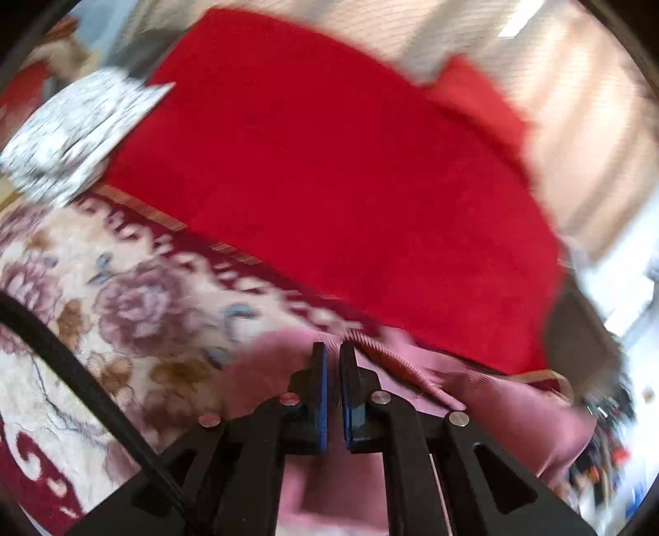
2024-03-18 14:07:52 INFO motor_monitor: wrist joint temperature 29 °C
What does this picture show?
A black gripper is in front of a pink cloth, with a floral fabric and a large red plush cushion-like object behind it.
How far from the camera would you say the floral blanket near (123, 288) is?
Roughly 19.5 cm.
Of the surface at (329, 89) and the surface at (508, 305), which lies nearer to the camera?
That would be the surface at (329, 89).
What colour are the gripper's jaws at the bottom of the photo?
Black
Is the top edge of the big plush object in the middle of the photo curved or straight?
Curved
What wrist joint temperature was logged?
29 °C
